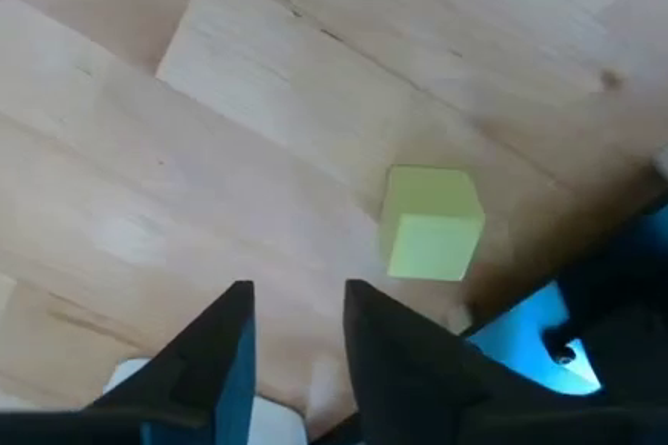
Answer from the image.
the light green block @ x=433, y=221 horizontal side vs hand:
right
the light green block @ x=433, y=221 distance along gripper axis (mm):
51
